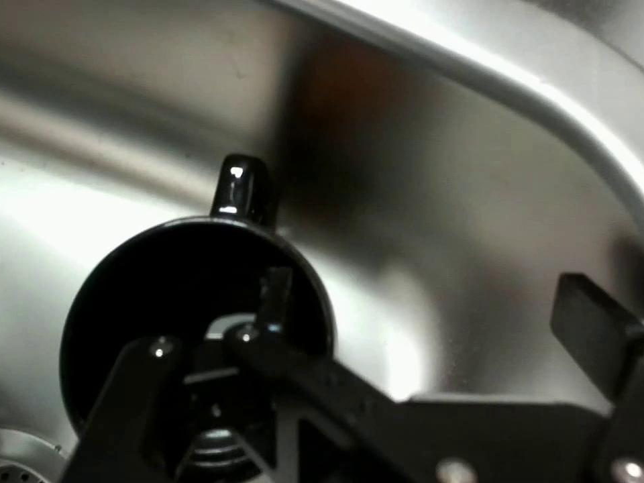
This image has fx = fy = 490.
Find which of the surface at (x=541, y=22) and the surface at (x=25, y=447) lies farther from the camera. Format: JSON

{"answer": "surface at (x=25, y=447)"}

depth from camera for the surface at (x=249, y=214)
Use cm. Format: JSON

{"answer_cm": 19.6}

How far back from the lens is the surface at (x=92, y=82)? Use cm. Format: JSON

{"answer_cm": 25.7}

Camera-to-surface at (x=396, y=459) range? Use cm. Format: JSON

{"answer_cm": 7.1}

